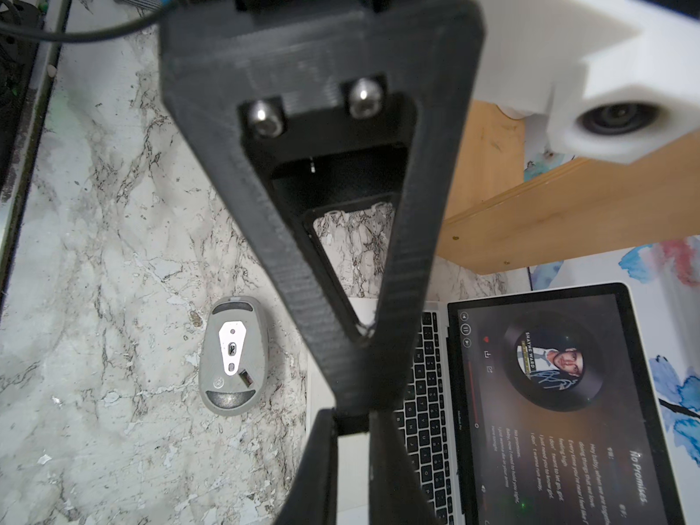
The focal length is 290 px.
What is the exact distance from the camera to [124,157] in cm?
31.9

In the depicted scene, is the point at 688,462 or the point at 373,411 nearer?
the point at 373,411

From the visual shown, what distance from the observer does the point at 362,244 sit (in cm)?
41.6

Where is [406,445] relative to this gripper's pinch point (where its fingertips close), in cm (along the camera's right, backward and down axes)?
(6.7, -27.5, 16.3)

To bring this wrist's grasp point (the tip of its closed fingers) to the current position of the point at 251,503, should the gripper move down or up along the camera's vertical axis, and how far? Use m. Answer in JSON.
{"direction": "down", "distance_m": 0.176}

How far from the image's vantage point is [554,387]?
32.7 cm

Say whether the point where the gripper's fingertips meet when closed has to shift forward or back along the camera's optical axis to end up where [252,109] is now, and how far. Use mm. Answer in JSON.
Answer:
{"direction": "back", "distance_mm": 40}

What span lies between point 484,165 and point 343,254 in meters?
0.25

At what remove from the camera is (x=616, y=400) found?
0.951 ft

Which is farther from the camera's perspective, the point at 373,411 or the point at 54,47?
the point at 54,47

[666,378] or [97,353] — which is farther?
[666,378]

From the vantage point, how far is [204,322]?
0.32m

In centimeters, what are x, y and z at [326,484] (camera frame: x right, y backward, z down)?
(-0.5, -6.4, 4.5)

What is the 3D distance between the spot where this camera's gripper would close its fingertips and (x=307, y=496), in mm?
36

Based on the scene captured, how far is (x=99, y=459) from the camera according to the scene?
259mm

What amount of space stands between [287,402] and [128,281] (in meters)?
0.20

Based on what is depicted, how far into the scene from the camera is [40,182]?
0.934 ft

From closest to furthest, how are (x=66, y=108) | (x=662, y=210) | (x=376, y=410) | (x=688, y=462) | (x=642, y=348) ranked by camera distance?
(x=376, y=410) < (x=662, y=210) < (x=642, y=348) < (x=66, y=108) < (x=688, y=462)

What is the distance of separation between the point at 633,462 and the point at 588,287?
15.4 cm

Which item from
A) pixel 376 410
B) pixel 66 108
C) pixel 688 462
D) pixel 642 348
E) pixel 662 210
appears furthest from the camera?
pixel 688 462

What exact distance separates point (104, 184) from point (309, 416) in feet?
1.05

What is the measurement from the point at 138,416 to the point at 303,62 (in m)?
0.34

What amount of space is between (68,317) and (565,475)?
51.4 cm

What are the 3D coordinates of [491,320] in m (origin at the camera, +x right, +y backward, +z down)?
(0.185, -0.388, 0.071)

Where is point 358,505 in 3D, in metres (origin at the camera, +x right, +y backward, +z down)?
(0.009, -0.331, 0.254)

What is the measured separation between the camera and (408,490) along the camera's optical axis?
0.06 m

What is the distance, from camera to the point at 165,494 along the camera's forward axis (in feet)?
0.89
